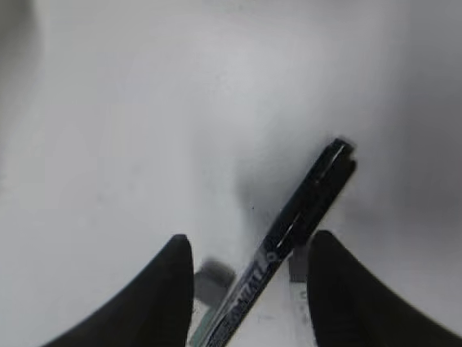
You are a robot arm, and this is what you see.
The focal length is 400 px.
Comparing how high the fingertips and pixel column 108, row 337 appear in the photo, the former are higher.
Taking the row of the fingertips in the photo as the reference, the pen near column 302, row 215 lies above it.
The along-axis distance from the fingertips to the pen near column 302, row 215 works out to 3.2 cm.
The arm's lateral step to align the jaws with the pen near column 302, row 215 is 2.0 cm right.
